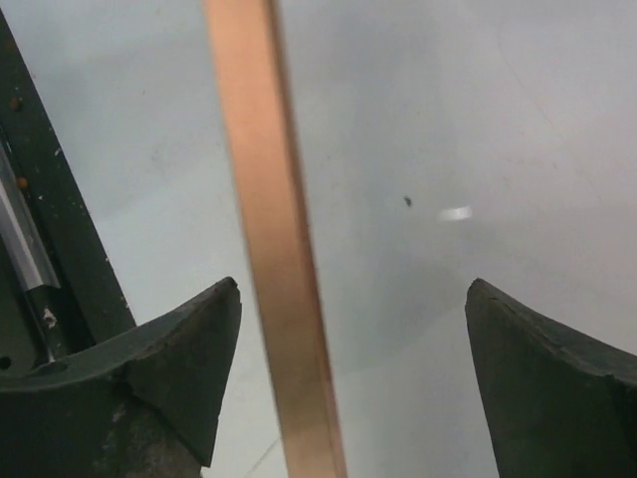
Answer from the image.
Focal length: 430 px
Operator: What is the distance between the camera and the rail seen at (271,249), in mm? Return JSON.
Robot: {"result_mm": 111}
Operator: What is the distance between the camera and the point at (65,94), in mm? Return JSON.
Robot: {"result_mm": 274}
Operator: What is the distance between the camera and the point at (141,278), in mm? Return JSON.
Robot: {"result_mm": 253}
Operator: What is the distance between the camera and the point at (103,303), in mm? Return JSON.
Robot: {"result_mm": 262}
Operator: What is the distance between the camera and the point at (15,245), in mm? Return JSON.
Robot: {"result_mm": 251}
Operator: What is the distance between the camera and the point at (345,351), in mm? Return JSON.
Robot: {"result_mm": 252}
